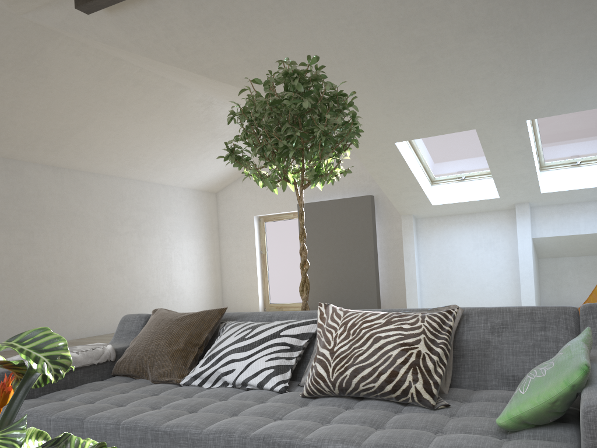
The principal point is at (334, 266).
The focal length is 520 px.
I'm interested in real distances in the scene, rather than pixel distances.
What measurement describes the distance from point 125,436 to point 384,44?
462 centimetres

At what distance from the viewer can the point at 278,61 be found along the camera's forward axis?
102 inches

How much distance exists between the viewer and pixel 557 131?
22.5 feet

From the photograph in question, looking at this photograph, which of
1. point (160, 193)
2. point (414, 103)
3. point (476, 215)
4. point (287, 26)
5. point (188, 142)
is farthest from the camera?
point (160, 193)

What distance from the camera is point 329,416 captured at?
1640 millimetres

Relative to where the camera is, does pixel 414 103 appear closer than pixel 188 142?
Yes

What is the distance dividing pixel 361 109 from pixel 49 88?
3.94 m

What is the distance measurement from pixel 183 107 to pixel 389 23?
4.25 metres

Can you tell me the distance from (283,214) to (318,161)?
868cm

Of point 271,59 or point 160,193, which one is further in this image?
point 160,193

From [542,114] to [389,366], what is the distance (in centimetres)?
524

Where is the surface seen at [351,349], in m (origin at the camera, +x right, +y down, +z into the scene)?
(0.06, 0.29, 1.80)

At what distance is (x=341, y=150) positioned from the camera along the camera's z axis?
9.39ft

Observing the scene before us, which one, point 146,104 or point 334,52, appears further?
point 146,104

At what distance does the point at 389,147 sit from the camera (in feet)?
22.7

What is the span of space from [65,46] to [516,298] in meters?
7.09

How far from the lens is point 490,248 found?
27.4 feet

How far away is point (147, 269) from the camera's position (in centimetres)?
980

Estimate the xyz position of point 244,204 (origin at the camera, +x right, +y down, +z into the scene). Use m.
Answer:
(-1.99, -1.38, 11.47)

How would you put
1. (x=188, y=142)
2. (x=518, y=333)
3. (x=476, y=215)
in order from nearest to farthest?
1. (x=518, y=333)
2. (x=476, y=215)
3. (x=188, y=142)

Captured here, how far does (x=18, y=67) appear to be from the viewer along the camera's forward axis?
6012 mm

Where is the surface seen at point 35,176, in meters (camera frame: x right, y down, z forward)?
(-4.56, -1.38, 7.90)

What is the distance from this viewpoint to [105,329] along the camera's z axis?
29.1 feet
